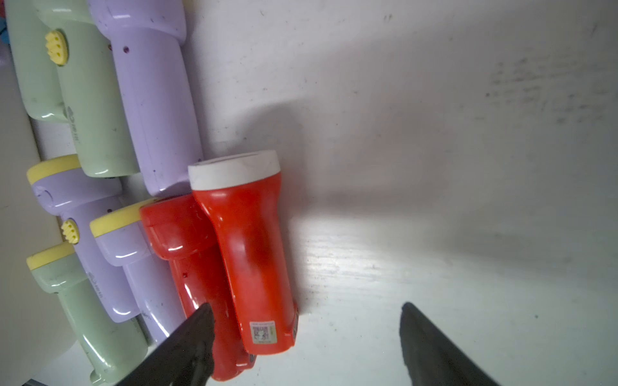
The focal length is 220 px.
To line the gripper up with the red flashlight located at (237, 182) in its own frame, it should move 3.5 cm left and 4.4 cm up.
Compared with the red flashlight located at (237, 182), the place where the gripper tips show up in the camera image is lower.
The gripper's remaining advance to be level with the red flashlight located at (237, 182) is 3.2 cm.
